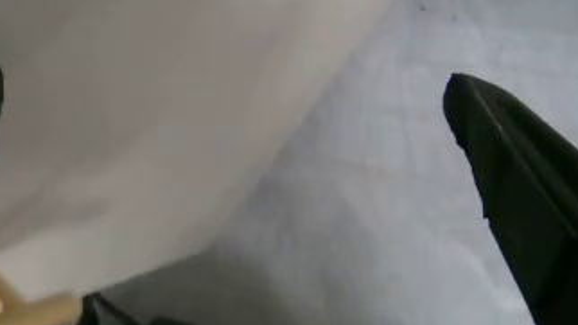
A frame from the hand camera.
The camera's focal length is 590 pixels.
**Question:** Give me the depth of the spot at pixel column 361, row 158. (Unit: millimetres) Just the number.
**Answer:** 777

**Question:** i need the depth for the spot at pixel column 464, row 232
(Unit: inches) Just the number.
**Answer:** 30.0

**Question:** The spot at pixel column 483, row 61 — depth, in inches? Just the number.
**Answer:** 30.5

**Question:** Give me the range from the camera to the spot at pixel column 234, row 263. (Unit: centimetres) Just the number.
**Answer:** 77.4

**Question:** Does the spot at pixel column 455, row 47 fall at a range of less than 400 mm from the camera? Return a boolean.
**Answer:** False

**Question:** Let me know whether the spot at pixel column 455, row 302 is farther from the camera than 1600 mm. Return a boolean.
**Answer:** False

